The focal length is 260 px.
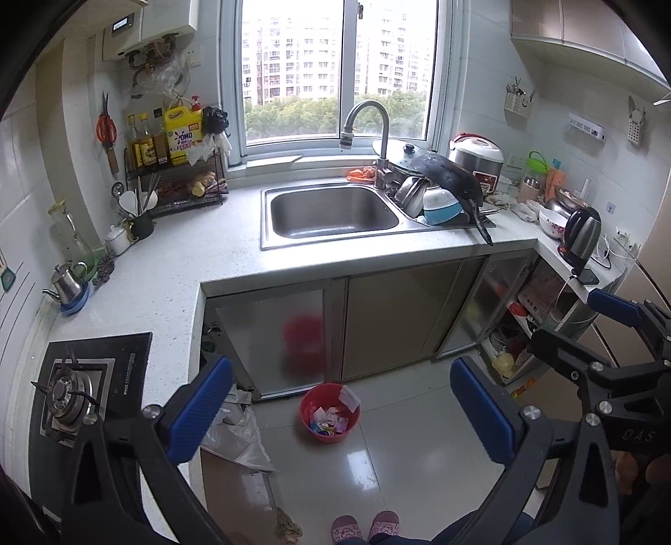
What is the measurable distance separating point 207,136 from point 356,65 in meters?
0.699

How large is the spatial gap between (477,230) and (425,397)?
0.821 metres

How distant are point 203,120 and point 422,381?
148.0 cm

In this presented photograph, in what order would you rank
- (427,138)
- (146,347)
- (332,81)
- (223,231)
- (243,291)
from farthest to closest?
(427,138) > (332,81) > (223,231) > (243,291) > (146,347)

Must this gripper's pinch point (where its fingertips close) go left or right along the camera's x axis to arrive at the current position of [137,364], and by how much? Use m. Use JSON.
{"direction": "left", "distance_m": 0.380}

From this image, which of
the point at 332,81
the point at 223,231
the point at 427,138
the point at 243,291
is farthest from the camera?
the point at 427,138

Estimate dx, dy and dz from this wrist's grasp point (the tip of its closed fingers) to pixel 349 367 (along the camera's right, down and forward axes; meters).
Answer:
(0.043, 0.324, 0.903)

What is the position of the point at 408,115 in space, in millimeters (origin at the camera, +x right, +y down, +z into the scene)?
(348, -840, 1051)

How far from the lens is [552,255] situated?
2.263 ft

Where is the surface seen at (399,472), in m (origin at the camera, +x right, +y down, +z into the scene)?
(0.257, 0.809, 0.835)

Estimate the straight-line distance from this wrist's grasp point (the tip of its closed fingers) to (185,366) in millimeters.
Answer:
377

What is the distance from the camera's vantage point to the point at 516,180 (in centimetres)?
124.0

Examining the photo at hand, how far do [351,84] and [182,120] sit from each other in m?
0.695

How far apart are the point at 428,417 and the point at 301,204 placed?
110.4 centimetres

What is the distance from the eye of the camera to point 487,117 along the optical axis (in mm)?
936

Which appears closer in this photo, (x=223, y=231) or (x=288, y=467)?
(x=223, y=231)

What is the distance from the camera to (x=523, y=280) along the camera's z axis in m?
0.946

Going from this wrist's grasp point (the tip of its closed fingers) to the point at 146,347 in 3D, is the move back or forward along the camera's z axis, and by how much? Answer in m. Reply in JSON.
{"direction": "forward", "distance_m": 0.249}

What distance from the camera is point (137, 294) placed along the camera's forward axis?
483 millimetres

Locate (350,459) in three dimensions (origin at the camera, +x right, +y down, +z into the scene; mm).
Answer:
(47, 749, 884)

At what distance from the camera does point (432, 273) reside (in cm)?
75.2

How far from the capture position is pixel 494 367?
1.114 meters

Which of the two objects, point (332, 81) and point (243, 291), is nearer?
point (243, 291)

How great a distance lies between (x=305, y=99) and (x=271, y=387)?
1236 mm

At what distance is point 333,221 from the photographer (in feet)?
3.410

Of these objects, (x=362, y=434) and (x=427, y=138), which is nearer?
(x=362, y=434)

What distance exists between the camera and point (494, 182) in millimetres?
882
